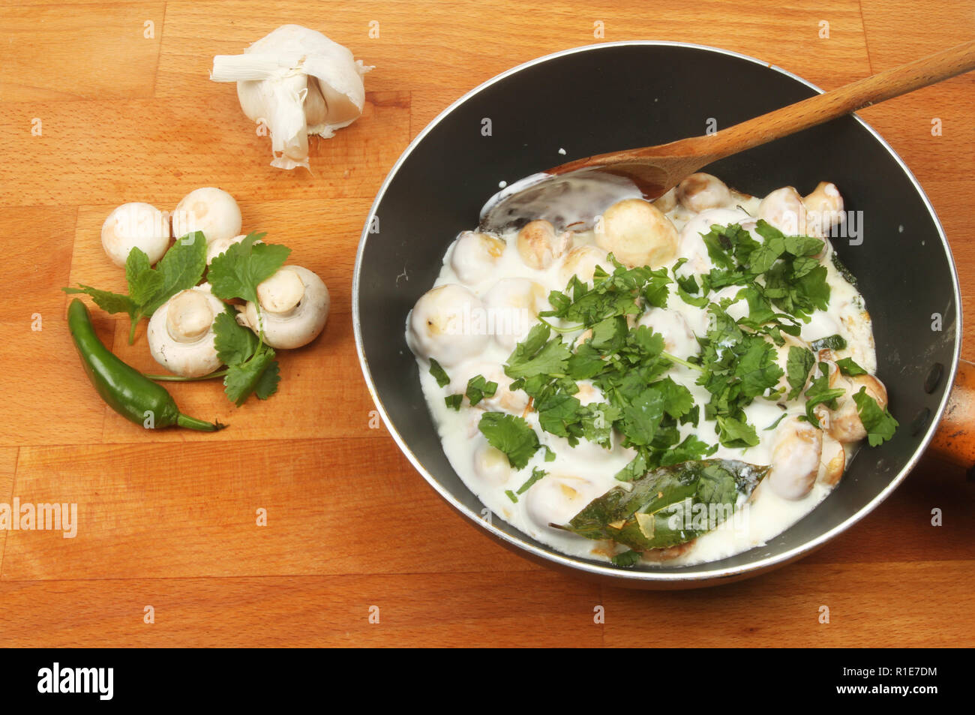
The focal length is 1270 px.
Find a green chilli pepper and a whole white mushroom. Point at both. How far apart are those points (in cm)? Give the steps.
Green chilli pepper: pixel (126, 380), depth ~ 57.2 cm
Whole white mushroom: pixel (186, 332), depth ~ 57.0 cm
Offset across the image ~ 3.5 cm
Depth offset = 57.2 - 57.0 = 0.2 cm
Distance = sqrt(offset across the image**2 + depth offset**2) = sqrt(3.5**2 + 0.2**2) = 3.5 cm
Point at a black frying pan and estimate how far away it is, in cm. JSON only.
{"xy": [626, 120], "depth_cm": 58.2}
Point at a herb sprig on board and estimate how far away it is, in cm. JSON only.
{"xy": [152, 280], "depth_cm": 58.7}
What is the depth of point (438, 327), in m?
0.54
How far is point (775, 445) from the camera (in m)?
0.52
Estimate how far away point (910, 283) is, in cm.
54.2
